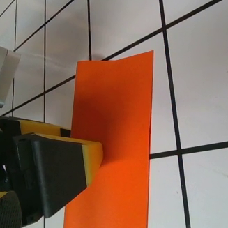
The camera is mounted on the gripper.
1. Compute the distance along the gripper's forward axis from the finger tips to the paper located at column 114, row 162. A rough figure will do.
about 0.13 m
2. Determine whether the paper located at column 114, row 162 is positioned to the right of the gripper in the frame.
no
